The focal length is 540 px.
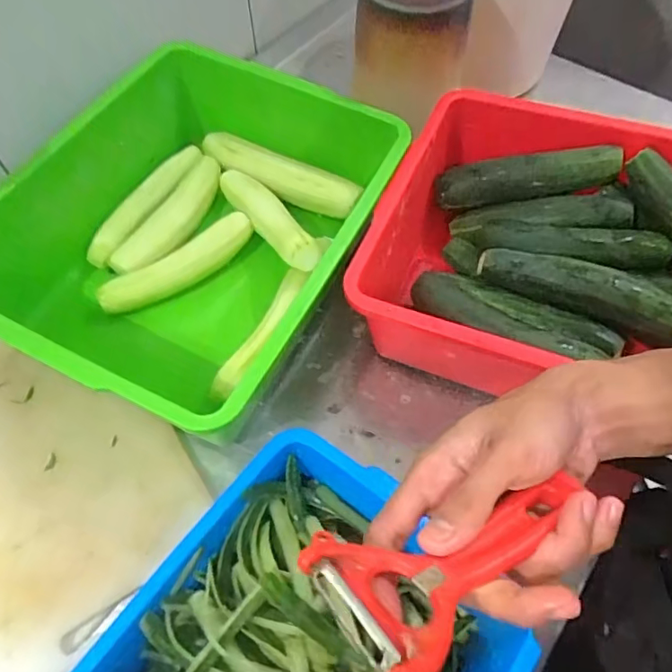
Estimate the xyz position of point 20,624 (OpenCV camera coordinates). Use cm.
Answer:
(-25.3, 23.2, 43.1)

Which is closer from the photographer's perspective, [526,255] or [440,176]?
[526,255]

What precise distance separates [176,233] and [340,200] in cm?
19.3

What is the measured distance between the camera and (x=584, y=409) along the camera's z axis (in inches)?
11.56

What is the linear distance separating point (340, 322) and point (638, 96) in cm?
72.1

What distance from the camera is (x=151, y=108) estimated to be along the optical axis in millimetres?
589

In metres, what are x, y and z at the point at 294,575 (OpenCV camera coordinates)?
(-0.031, 0.179, 0.402)

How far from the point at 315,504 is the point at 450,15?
0.48 m

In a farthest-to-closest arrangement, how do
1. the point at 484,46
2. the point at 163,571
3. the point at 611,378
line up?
the point at 484,46, the point at 163,571, the point at 611,378

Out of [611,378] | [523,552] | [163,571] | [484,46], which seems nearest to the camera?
[523,552]

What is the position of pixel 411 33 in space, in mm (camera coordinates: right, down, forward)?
(78, -313, 557)

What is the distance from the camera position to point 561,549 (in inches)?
9.57

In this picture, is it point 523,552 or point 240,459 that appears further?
point 240,459

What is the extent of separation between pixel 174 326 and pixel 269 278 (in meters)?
0.11

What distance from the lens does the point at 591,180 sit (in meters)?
0.57

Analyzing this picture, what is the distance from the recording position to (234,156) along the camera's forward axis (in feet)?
2.10

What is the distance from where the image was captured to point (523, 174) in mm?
575

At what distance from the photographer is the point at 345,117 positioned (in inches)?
22.98

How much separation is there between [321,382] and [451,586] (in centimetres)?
34.4

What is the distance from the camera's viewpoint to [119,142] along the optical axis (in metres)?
0.58

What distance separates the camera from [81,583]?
1.469 ft

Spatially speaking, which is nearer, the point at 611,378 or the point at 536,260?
the point at 611,378

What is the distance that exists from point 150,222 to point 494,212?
384mm
